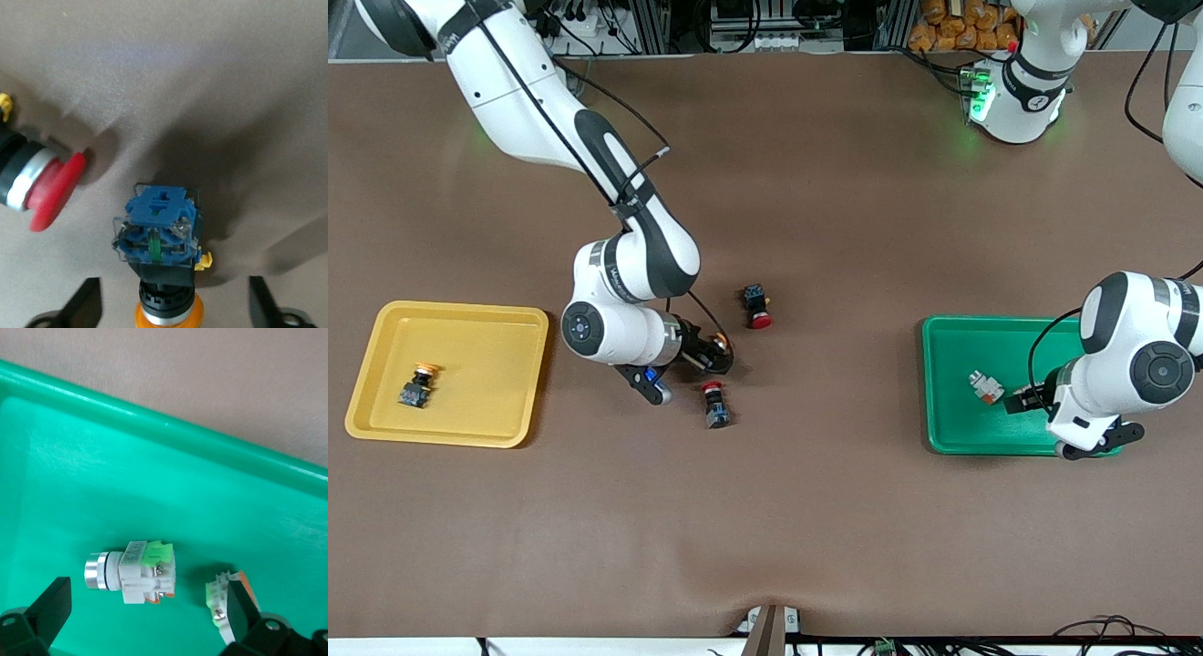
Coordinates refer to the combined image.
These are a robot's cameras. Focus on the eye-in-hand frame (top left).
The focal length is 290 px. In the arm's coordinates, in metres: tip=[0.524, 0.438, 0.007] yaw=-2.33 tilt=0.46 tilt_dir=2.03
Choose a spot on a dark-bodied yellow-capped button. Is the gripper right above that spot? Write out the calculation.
Dark-bodied yellow-capped button: at (166, 261)
Spot straight below the gripper: (175, 285)
Offset right in the image ≈ 0.003 m
Offset up in the image ≈ 0.042 m
Image right, in the arm's axes = (cos(yaw), sin(yaw)) = (cos(-2.33), sin(-2.33)) = (-0.688, -0.725)
Image up, in the arm's axes = (-sin(yaw), cos(yaw)) = (0.725, -0.688)
Move = offset right × image right + offset up × image up = 0.003 × (-0.688, -0.725) + 0.042 × (0.725, -0.688) = (0.028, -0.031) m
New position = tip + move = (0.524, 0.438) + (0.028, -0.031) = (0.552, 0.407) m
Distance to move = √(0.028² + (-0.031)²) = 0.042 m
Lined up (within 0.02 m)? 0.042 ≥ 0.02, so no
